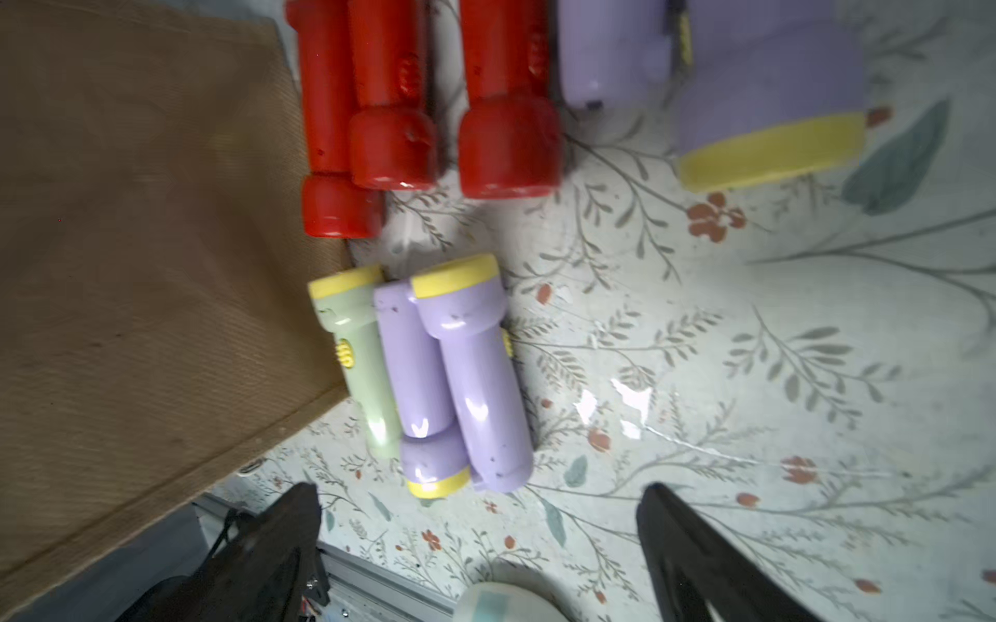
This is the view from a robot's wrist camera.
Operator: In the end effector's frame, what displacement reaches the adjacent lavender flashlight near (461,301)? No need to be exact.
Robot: left by 0.01m; up by 0.01m; forward by 0.09m
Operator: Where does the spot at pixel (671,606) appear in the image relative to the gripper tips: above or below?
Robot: below
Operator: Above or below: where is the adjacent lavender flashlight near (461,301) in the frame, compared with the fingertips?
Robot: above
